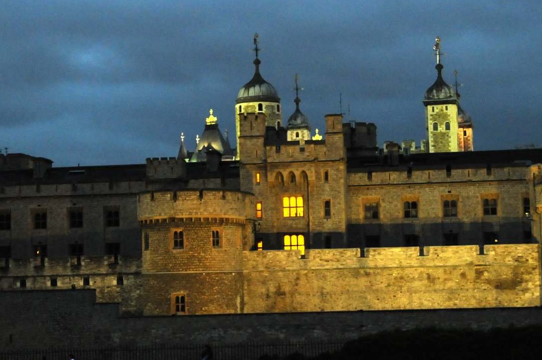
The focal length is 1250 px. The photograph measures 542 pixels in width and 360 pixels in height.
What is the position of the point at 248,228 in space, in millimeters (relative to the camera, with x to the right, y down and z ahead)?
(-1042, 2242, 57463)

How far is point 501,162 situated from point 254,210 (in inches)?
649

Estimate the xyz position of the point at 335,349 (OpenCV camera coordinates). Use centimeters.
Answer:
(240, 632, 4691)

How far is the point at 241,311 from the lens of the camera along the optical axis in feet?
185

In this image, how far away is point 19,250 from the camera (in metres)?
69.4

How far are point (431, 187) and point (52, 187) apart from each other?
68.6 feet

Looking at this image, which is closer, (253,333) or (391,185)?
(253,333)

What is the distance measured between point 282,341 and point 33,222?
83.3 feet

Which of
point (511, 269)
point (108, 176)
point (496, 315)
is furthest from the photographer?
point (108, 176)

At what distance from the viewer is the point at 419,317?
48.3 metres

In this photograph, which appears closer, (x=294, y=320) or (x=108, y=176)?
(x=294, y=320)

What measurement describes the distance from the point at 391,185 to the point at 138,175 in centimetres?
1500

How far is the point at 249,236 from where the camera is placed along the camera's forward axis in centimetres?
5781

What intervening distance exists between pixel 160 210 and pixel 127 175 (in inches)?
711

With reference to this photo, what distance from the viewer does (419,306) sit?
57231 mm

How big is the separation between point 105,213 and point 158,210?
15.9 m

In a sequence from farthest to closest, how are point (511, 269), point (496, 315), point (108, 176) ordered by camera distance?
point (108, 176)
point (511, 269)
point (496, 315)

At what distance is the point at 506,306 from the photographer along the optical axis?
181ft

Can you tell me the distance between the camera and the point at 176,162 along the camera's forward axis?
233 ft

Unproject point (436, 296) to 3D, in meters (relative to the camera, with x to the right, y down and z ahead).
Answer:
(7.55, 5.30, 57.48)

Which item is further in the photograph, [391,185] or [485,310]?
[391,185]

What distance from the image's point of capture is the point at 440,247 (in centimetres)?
5743

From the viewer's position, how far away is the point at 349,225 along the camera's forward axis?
6667 centimetres
